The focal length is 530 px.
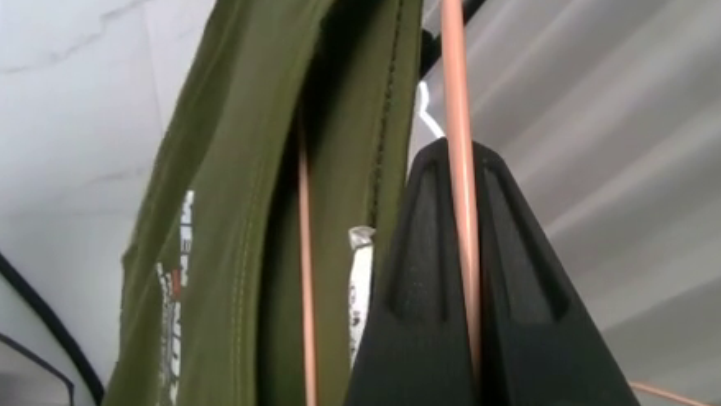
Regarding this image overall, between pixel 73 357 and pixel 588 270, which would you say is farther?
pixel 588 270

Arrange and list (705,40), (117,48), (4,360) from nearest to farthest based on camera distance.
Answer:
(4,360), (705,40), (117,48)

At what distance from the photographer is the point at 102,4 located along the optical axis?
4.697 ft

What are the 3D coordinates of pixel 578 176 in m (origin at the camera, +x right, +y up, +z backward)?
(0.536, 0.065, -1.255)

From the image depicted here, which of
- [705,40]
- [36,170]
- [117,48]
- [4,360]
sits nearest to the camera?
[4,360]

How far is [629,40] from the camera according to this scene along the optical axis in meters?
1.103

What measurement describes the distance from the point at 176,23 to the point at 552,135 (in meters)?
1.080

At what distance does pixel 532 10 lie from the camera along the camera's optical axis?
133.5 cm

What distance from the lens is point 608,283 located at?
3.946ft

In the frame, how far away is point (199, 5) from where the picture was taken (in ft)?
5.185

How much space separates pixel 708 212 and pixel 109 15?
4.939 ft

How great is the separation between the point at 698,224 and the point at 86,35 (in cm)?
148.7

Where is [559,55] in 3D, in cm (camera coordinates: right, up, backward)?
(49.2, 36.7, -125.5)

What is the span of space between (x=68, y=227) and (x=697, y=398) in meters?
1.322

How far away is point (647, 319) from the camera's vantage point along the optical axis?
1.111m

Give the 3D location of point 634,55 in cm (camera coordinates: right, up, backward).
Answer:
(60.2, 32.4, -109.4)

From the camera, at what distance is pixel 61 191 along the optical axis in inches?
45.79

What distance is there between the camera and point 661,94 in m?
1.048

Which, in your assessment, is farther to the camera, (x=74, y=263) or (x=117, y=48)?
(x=117, y=48)

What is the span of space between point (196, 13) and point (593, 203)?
121.8cm

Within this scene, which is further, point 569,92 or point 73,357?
point 569,92

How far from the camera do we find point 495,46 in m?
1.468

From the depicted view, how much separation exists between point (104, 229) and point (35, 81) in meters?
0.401
